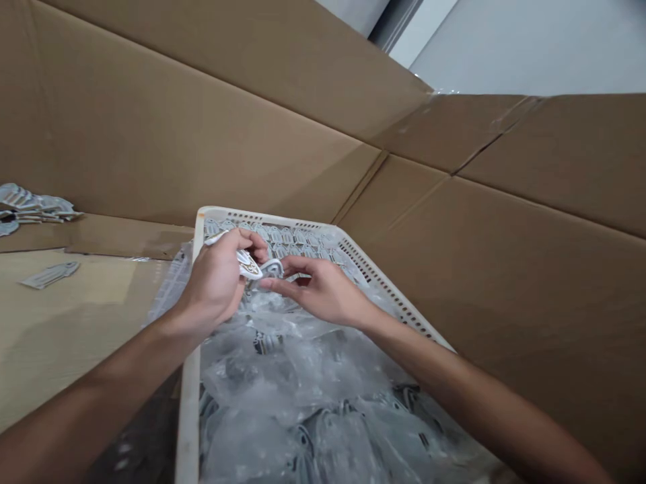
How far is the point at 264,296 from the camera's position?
1.180 ft

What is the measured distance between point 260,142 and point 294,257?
0.53m

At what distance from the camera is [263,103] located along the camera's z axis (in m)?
0.56

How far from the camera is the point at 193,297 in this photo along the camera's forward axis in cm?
15.6

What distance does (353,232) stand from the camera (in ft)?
2.42

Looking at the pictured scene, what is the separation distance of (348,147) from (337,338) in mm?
628

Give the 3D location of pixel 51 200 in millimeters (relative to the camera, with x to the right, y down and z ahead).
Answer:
(-569, -117, 356)

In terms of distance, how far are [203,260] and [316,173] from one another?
556 mm

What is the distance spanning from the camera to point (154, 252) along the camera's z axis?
1.405 feet

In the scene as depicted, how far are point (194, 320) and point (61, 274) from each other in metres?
0.37

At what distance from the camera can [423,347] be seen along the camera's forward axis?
23.1 centimetres

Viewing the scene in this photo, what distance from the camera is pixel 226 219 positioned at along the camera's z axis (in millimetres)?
502

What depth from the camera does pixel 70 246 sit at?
1.122ft

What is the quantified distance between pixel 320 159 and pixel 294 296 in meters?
0.55

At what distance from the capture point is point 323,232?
661mm

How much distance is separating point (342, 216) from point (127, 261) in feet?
1.97

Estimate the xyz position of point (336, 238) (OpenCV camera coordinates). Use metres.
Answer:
(0.038, -0.014, 0.671)

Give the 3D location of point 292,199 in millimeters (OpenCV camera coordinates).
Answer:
(-96, -175, 655)
